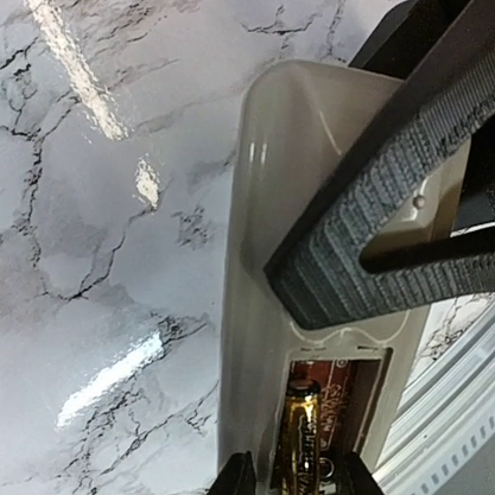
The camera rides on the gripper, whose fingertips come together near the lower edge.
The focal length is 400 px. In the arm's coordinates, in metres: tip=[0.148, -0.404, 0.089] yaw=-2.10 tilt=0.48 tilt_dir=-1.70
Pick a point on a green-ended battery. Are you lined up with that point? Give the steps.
Green-ended battery: pixel (300, 458)
Where the gripper would land: (295, 470)
Error right in the image ≈ 0.000 m
Error up in the image ≈ 0.006 m
Image right, in the arm's axes = (cos(yaw), sin(yaw)) = (cos(-2.10), sin(-2.10)) = (-0.505, -0.863)
Image up, in the arm's axes = (-sin(yaw), cos(yaw)) = (0.863, -0.505)
Move = error right × image right + error up × image up = 0.000 × (-0.505, -0.863) + 0.006 × (0.863, -0.505) = (0.005, -0.003) m
New position = tip + move = (0.148, -0.404) + (0.005, -0.003) = (0.153, -0.407) m
Length of the move = √(0.005² + (-0.003)²) = 0.006 m
Lined up (within 0.02 m)? 0.006 < 0.02, so yes
